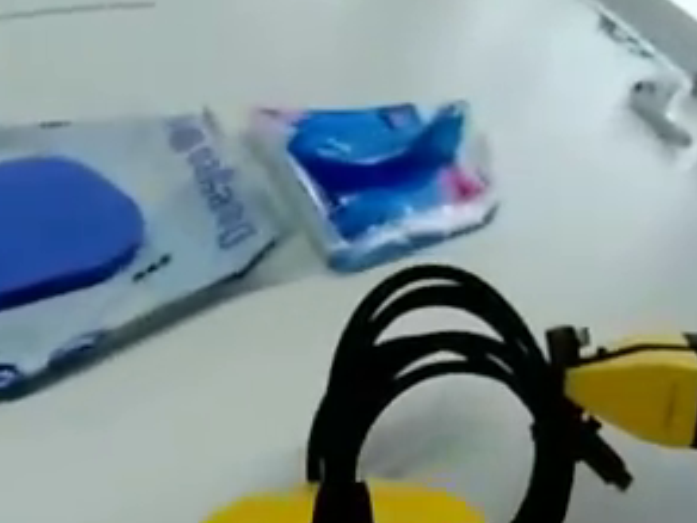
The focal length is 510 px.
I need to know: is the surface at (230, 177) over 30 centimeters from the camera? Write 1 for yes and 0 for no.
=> 0
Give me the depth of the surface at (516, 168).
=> about 36.3 centimeters
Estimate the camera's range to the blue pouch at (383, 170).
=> about 26.7 centimeters
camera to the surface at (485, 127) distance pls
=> about 38.8 centimeters
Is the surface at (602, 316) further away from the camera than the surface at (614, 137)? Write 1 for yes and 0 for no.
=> 0
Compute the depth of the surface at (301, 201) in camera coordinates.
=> about 22.4 centimeters
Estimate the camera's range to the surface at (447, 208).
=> about 28.6 centimeters
